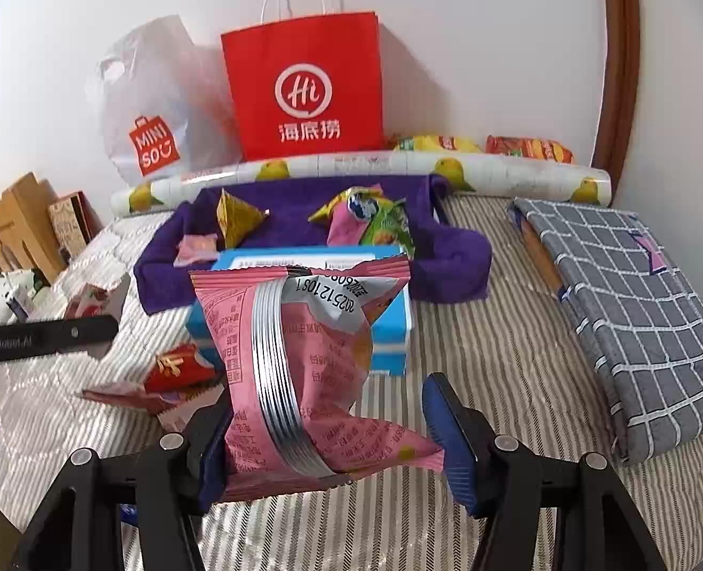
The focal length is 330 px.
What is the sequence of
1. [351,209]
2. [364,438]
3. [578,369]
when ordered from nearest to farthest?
1. [364,438]
2. [578,369]
3. [351,209]

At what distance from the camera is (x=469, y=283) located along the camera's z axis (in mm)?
279

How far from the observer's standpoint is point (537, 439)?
18.2cm

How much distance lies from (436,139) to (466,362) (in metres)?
0.405

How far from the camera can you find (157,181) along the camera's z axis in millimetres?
462

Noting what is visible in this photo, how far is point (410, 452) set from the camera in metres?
0.088

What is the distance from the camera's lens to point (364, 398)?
0.221m

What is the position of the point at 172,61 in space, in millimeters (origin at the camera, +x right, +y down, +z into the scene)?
(-267, -343, 354)

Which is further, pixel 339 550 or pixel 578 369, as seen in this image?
pixel 578 369

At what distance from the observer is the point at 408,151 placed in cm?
43.3

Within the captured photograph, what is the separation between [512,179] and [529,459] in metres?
0.452

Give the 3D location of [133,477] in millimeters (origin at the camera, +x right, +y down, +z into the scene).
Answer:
(-55, 48, 58)

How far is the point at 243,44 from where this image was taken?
1.184 feet

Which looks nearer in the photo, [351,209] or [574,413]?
[574,413]

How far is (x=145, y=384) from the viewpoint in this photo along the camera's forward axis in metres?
0.194

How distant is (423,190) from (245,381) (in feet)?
1.199
